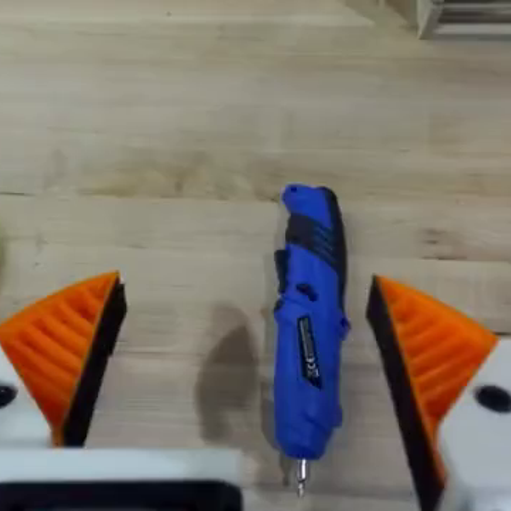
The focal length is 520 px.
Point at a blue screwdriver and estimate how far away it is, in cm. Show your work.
Location: (311, 264)
Opposite edges: (311, 188), (311, 460)
Apparent size = 460 - 188 = 272 px
Physical size ≈ 19.9 cm
Depth = focal length × physical size / apparent size = 520 × 19.9 / 272 = 38.0 cm
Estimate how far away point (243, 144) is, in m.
0.462
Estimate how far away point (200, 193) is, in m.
0.450
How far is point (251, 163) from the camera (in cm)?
45.6
